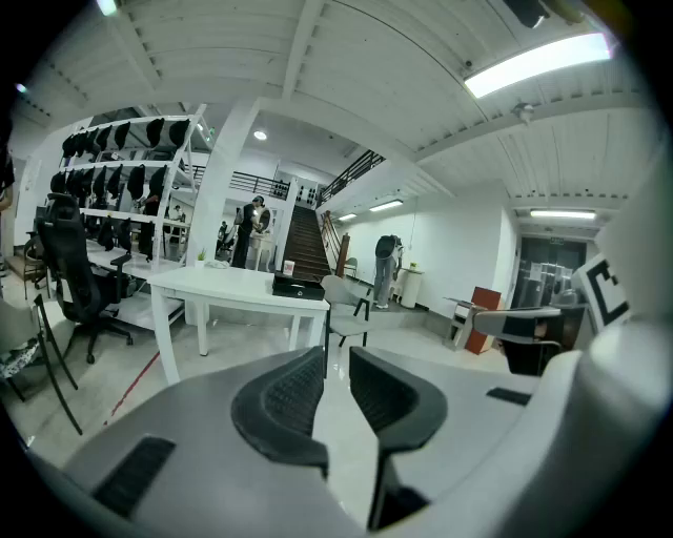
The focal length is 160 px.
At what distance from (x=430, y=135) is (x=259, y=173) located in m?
6.583

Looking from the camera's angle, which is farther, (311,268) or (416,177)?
(311,268)

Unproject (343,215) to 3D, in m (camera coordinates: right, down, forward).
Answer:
(0.270, -2.112, 6.010)

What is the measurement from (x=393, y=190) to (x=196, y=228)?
3.947 m

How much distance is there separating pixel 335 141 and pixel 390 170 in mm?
4909

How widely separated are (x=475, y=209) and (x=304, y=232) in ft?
15.991

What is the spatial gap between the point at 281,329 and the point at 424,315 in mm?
2665

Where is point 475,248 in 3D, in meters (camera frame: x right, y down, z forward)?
(2.484, -0.381, 2.288)

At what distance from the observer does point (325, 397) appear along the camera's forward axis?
1000 mm

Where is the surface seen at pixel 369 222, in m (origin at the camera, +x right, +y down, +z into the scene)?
(1.113, -1.602, 5.142)

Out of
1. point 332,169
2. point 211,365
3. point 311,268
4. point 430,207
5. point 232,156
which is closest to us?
point 211,365

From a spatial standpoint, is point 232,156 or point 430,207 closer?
point 232,156

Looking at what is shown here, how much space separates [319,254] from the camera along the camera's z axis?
16.060 ft

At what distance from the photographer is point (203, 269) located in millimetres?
791

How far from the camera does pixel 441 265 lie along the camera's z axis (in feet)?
9.417

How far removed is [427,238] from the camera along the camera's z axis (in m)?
3.216

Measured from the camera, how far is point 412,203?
3.651 m

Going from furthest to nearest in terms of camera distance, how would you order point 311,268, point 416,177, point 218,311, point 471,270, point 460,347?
point 311,268, point 416,177, point 471,270, point 460,347, point 218,311

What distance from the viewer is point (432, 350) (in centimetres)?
201.2

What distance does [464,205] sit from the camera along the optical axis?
2509mm

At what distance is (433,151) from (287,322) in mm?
3167

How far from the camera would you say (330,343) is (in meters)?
1.809

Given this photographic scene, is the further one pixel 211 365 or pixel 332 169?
pixel 332 169
